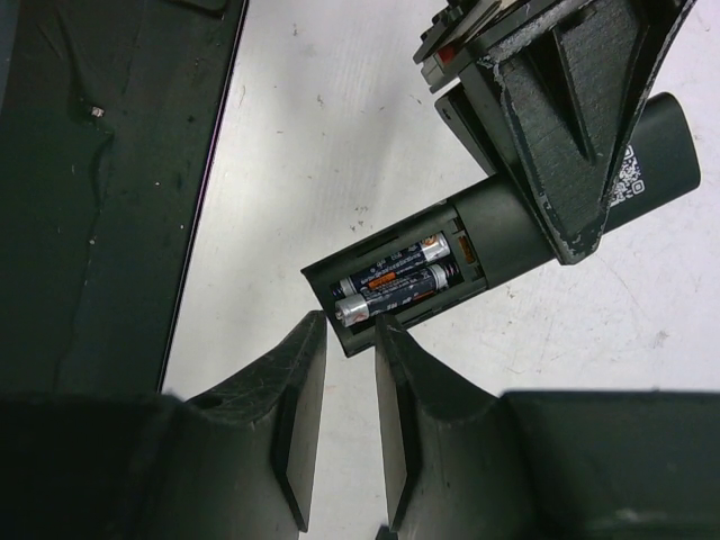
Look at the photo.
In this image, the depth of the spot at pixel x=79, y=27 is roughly 11.7 inches.
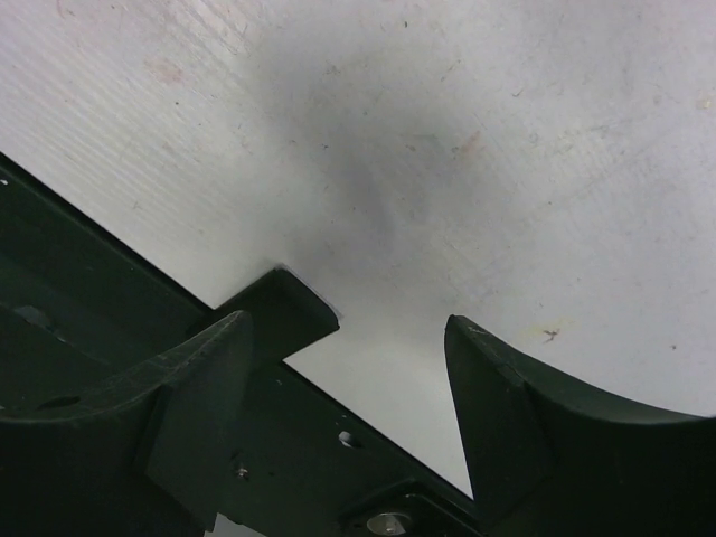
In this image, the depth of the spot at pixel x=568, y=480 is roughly 2.6 inches.
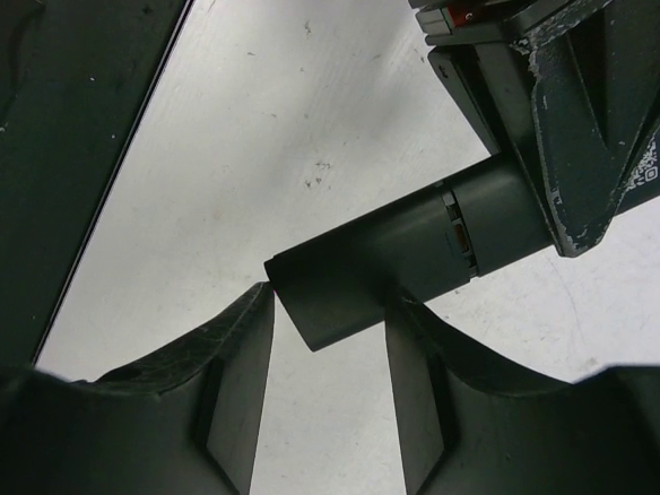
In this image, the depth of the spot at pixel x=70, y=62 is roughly 10.3 inches.
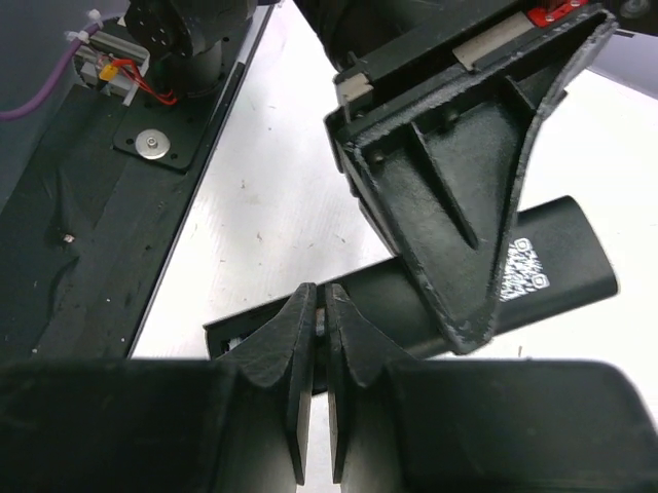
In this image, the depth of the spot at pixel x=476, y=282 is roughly 5.4 inches.
